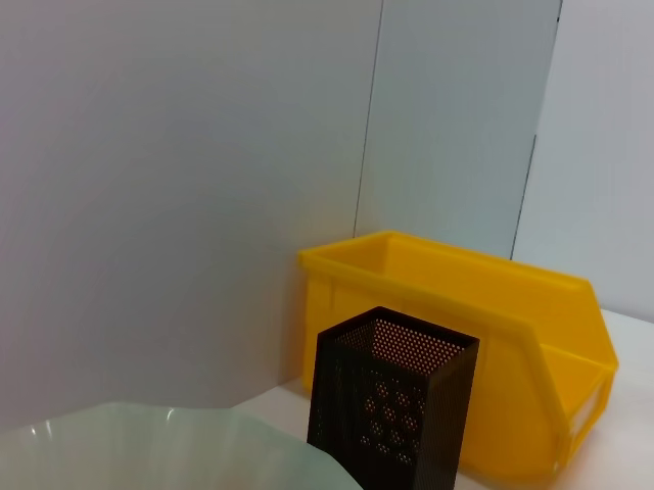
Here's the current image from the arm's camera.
> Please determine how far apart the spot at (460, 307) and the pen holder at (393, 409) are.
About 0.104 m apart.
> Please estimate how far the surface at (284, 428) lies from the surface at (594, 441).
~0.243 m
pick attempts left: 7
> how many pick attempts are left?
there are 7 pick attempts left.
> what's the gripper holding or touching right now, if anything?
nothing that can be seen
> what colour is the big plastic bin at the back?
the plastic bin is yellow.
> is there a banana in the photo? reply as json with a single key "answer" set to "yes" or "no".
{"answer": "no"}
